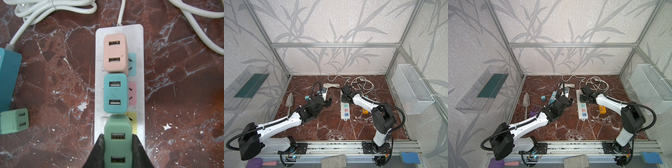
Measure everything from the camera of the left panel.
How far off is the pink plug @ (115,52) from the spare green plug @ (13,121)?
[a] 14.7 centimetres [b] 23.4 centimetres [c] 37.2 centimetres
b
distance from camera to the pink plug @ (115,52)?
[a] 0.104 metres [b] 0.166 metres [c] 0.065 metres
a
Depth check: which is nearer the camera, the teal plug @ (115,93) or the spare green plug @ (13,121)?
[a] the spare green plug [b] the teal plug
b
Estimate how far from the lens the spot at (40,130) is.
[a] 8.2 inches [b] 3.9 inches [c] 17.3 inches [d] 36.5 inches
a
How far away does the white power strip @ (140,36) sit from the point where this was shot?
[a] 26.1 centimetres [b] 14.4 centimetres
b
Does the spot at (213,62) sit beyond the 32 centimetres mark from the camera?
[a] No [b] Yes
a
